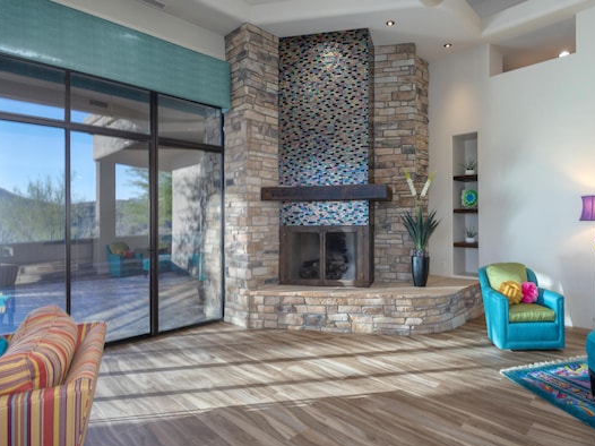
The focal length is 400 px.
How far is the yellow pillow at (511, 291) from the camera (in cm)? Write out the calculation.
Opposite edges: (498, 290), (522, 290)
Actual size ≈ 25.7 cm
Size in pixels = 522 - 498 = 24 px
Distance from the camera = focal length * actual size / size in pixels = 400 * 25.7 / 24 = 428.3 cm
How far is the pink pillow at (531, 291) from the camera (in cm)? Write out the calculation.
Opposite edges: (529, 281), (529, 303)
Actual size ≈ 24.0 cm
Size in pixels = 303 - 281 = 22 px
Distance from the camera = focal length * actual size / size in pixels = 400 * 24.0 / 22 = 436.4 cm
